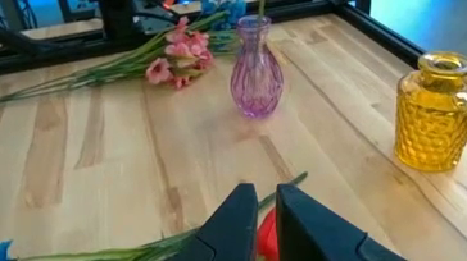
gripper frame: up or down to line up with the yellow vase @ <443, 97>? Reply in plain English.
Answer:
You'd move down.
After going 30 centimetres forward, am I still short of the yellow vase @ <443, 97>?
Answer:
No
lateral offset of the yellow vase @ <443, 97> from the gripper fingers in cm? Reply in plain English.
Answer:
Best guess: 17 centimetres right.
